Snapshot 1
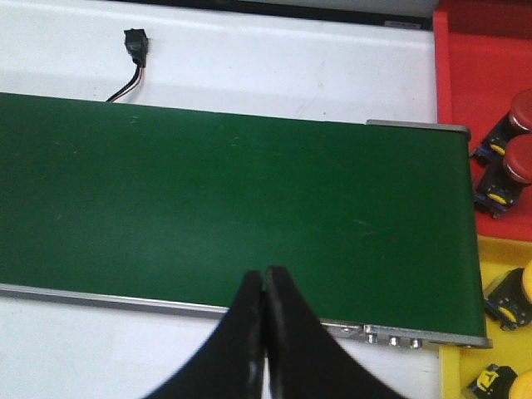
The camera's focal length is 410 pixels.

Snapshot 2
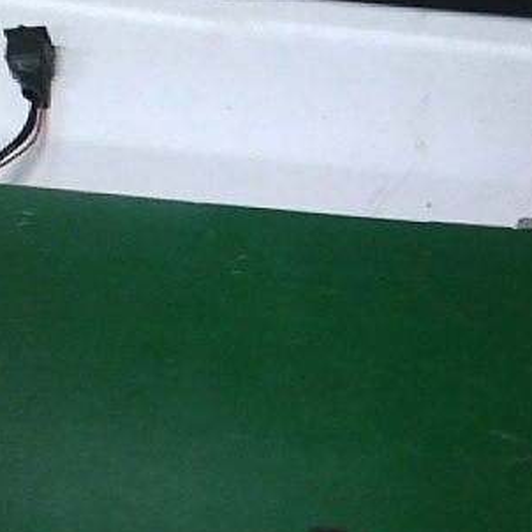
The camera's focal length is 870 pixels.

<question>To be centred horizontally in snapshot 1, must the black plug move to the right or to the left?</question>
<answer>right</answer>
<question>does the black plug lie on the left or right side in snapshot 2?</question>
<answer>left</answer>
